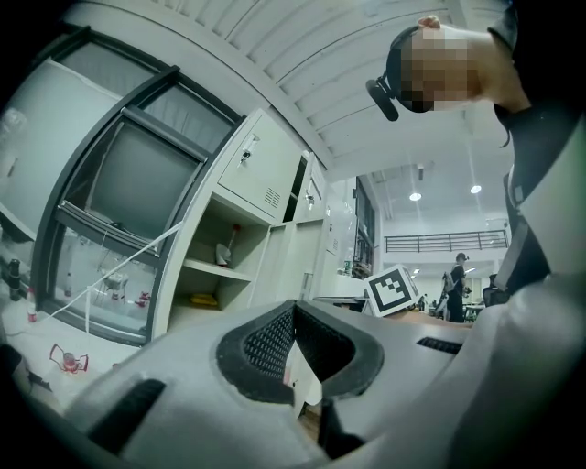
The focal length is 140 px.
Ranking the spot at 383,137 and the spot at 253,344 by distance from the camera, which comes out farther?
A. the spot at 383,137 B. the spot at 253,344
A
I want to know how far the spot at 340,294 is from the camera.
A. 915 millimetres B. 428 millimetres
A
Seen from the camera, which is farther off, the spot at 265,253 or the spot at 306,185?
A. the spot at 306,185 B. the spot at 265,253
A
